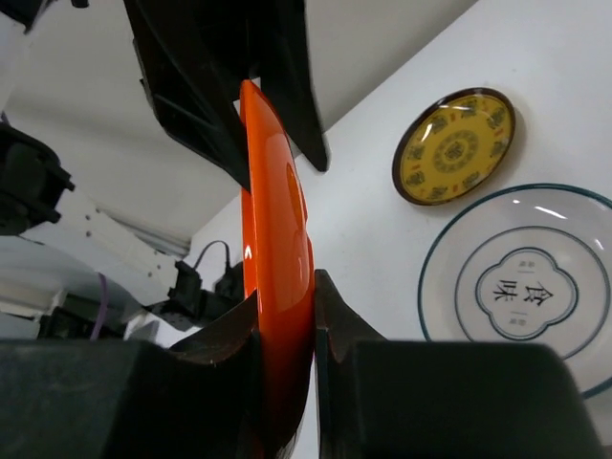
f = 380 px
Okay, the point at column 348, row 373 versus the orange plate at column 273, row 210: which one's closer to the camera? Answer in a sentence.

That would be the point at column 348, row 373.

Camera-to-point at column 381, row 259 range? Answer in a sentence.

It's roughly 45.0 centimeters from the lens.

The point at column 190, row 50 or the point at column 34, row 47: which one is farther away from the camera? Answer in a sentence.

The point at column 34, row 47 lies farther out.

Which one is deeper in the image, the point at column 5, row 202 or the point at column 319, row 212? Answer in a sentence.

The more distant is the point at column 319, row 212.

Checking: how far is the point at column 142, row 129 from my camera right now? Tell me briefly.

Around 69.3 centimeters.

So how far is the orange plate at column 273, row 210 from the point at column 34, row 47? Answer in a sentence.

I get 69.2 centimeters.

